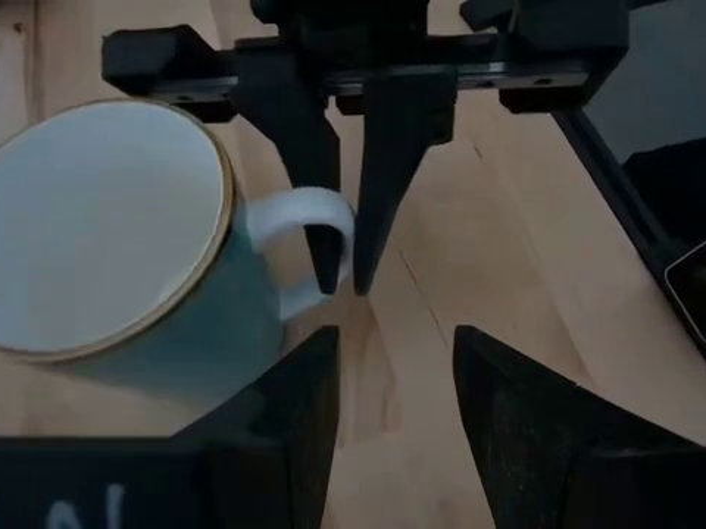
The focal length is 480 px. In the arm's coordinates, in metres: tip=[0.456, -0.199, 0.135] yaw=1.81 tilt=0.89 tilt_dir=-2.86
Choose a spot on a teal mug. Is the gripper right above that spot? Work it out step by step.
Teal mug: pixel (91, 250)
Where the gripper would land: (399, 455)
Error right in the image ≈ -0.087 m
Error up in the image ≈ 0.035 m
Image right, in the arm's axes = (cos(yaw), sin(yaw)) = (cos(1.81), sin(1.81)) = (-0.237, 0.972)
Image up, in the arm's axes = (-sin(yaw), cos(yaw)) = (-0.972, -0.237)
Move = error right × image right + error up × image up = -0.087 × (-0.237, 0.972) + 0.035 × (-0.972, -0.237) = (-0.013, -0.093) m
Target = tip + move = (0.456, -0.199) + (-0.013, -0.093) = (0.443, -0.292) m
Length of the move = √((-0.013)² + (-0.093)²) = 0.094 m
Lined up (within 0.02 m)? 0.094 ≥ 0.02, so no
